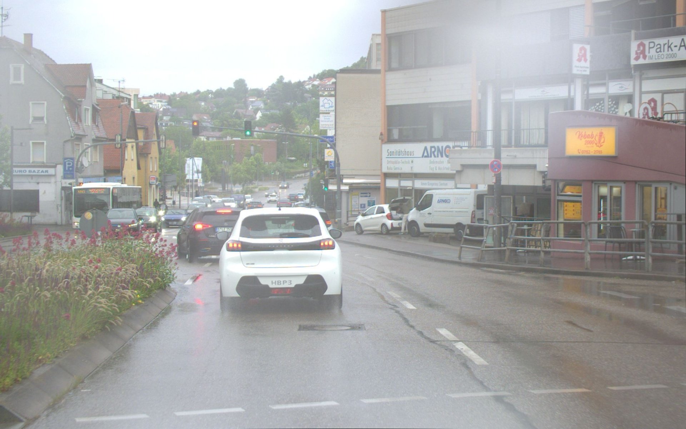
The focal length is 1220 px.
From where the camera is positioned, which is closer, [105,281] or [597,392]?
[597,392]

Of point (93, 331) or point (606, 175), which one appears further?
point (606, 175)

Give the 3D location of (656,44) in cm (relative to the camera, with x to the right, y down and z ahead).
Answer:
(1067, -555, 4141)

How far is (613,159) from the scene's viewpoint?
29333 mm

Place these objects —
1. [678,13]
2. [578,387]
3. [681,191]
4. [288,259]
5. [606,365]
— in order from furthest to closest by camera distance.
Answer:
[678,13], [681,191], [288,259], [606,365], [578,387]

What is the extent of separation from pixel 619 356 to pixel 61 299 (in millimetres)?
5722

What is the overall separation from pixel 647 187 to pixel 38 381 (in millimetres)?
21481

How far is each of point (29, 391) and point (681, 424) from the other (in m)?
4.74

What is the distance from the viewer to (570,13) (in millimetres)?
55749

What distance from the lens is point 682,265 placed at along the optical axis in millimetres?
26892

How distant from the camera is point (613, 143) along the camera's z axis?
29287 millimetres

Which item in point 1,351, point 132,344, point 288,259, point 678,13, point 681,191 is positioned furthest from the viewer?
point 678,13

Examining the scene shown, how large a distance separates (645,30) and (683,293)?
31.1 metres

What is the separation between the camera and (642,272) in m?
24.5

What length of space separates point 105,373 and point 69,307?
1.56 meters

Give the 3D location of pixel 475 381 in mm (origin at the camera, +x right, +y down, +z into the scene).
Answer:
(1155, 1467, 10531)

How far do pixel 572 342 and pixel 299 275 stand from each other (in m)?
3.91

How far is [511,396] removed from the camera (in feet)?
31.8

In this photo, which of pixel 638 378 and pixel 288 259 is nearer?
pixel 638 378

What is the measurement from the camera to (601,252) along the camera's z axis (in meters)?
25.5

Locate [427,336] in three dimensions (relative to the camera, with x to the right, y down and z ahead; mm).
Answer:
(1007, 1462, 14249)

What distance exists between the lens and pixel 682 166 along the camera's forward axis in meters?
27.6

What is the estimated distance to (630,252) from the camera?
28964 mm
